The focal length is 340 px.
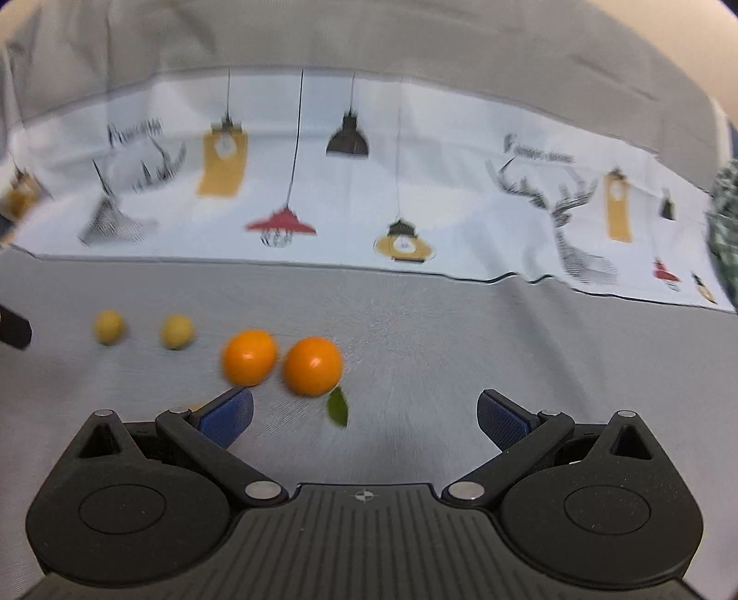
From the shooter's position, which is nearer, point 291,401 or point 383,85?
point 291,401

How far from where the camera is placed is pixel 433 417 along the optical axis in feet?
0.726

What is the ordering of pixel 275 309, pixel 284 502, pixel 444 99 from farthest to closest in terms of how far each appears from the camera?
pixel 444 99
pixel 275 309
pixel 284 502

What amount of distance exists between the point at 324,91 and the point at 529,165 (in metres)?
0.320

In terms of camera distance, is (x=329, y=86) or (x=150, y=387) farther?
(x=329, y=86)

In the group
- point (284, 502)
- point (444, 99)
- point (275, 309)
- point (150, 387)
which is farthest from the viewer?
point (444, 99)

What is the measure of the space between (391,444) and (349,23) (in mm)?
498

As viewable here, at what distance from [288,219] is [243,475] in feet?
1.169

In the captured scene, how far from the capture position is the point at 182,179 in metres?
0.403

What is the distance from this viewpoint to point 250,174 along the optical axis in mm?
417

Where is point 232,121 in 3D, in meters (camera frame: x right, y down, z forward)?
(-0.181, -0.253, 0.389)

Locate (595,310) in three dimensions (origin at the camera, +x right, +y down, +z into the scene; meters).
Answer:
(0.255, 0.001, 0.326)

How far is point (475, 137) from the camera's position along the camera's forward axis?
44.0cm

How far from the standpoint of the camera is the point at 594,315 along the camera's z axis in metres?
0.316

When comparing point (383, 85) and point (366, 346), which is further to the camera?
point (383, 85)

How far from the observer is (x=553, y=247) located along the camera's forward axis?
38.0 cm

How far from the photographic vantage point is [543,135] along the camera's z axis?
0.444 m

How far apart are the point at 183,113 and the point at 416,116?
12.67 inches

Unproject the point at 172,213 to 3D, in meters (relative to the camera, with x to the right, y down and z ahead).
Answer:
(-0.244, -0.121, 0.372)

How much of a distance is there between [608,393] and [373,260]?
0.849 ft

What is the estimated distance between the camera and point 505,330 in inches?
11.28

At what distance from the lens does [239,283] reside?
0.987 ft

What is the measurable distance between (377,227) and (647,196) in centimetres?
51.7
